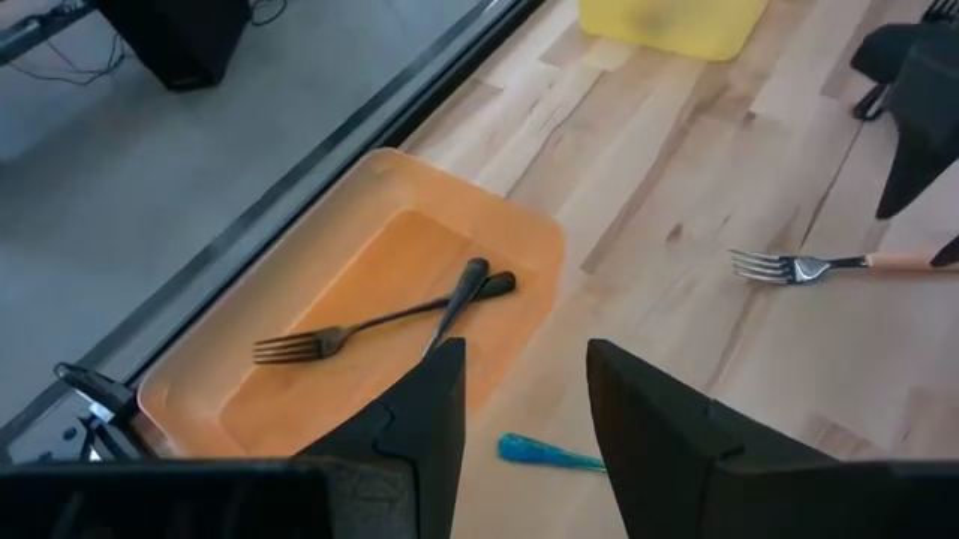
### To land on the orange tray located at (x=370, y=255), should the dark fork located at (x=304, y=346) move up or down on screen?
up

### Say right or left: which way should the dark fork located at (x=304, y=346) move to be centred horizontally in this photo?
right

### Horizontally, does moving the gripper right lead toward the slim dark utensil located at (x=477, y=267)? Yes or no?
no

### Quick one: left or right to back the gripper off from the orange tray located at (x=370, y=255)?
right

### Would advancing the gripper 50 cm along its pointing direction carry the fingertips beyond the point level with the slim dark utensil located at (x=477, y=267)? Yes or no?
yes

